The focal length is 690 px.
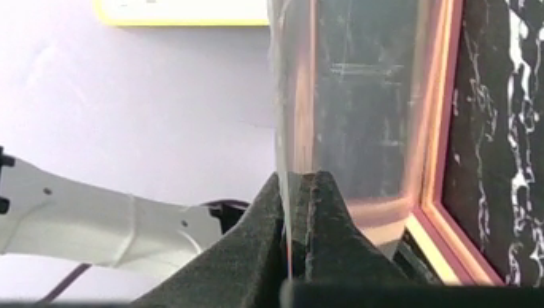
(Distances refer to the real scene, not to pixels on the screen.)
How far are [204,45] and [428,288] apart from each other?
0.910 meters

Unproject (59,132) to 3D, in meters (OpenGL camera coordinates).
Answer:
(-0.276, 0.030, -0.933)

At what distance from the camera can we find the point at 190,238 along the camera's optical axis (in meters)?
0.612

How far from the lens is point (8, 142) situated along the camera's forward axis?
0.925 metres

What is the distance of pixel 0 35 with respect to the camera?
885 millimetres

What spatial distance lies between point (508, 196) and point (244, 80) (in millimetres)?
620

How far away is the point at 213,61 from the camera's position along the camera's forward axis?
936mm

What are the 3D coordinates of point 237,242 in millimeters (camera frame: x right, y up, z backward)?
(-5, -13, -102)

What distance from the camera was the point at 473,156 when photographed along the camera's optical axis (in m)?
0.399

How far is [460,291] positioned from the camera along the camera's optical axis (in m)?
0.034

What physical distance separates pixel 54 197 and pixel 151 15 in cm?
35.8

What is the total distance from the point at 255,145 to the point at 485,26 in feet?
2.076

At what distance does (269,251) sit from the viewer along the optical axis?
9.7 centimetres

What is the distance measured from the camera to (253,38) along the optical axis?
0.934m

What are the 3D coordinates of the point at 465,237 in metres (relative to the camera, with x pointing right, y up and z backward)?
(0.118, -0.051, -0.415)

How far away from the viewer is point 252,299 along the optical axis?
0.259 ft
